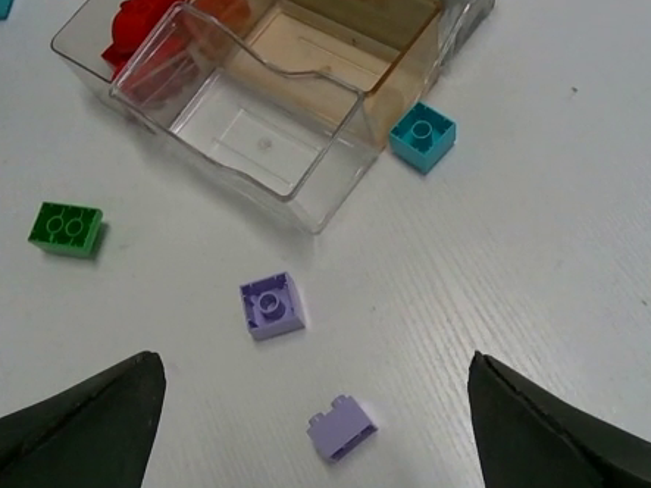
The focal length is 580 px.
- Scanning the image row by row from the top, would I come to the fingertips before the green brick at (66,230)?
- No.
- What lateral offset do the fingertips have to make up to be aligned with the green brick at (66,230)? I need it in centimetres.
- Approximately 18.7 cm to the left.
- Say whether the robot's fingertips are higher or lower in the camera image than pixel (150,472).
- The robot's fingertips are higher in the camera image.
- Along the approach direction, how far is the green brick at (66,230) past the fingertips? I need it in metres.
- Approx. 0.211 m.
